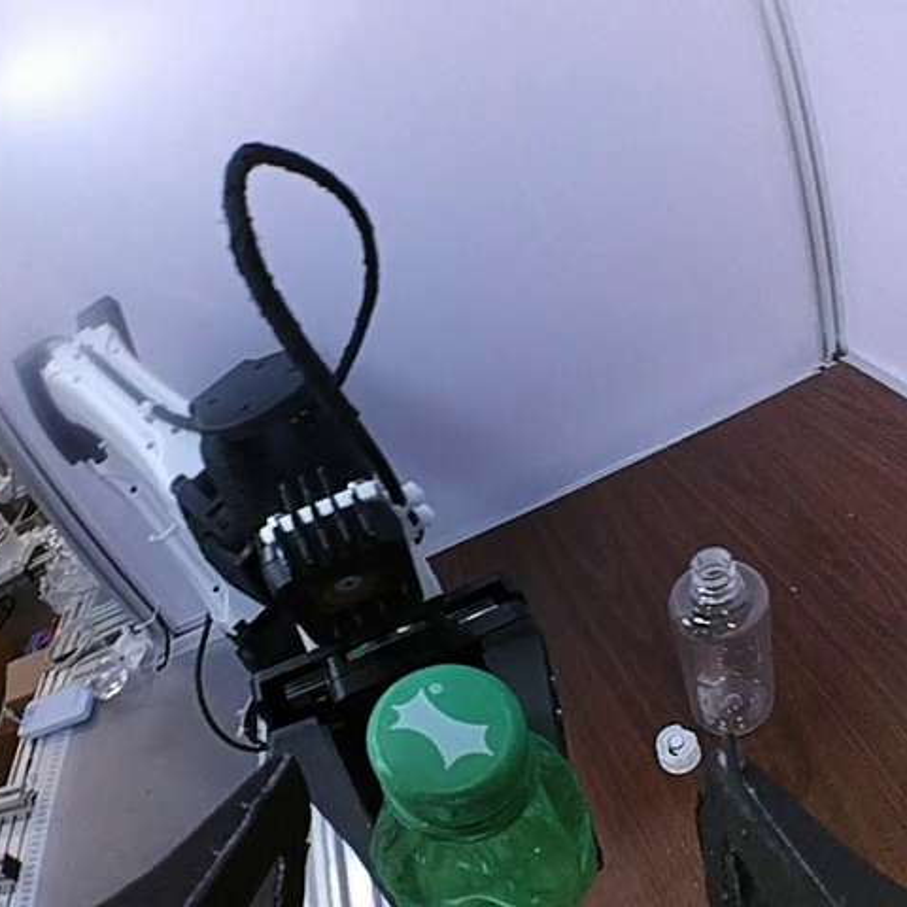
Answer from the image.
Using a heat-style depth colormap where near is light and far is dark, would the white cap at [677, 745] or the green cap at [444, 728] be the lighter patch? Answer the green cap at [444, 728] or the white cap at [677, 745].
the green cap
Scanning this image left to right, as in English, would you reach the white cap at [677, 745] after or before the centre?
after
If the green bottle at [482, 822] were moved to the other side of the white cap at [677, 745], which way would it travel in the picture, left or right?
right
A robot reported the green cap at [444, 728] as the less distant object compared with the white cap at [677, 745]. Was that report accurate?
yes
